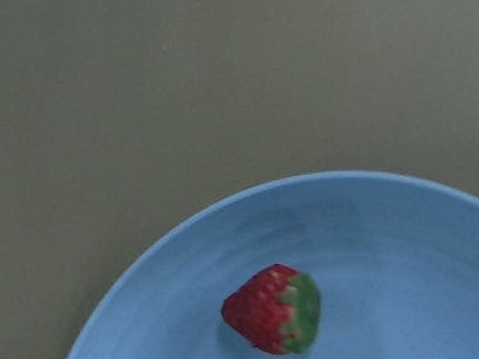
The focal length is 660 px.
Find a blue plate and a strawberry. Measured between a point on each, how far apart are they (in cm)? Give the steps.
Blue plate: at (468, 345), depth ≈ 25.0 cm
Strawberry: at (273, 310), depth ≈ 24.3 cm
Gap across the image ≈ 7.5 cm
Depth gap = 25.0 - 24.3 = 0.7 cm
Total distance = √(gap across the image² + depth gap²) = √(7.5² + 0.7²) = 7.5 cm
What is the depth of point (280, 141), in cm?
28.1
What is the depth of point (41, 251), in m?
0.283
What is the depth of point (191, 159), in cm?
28.4
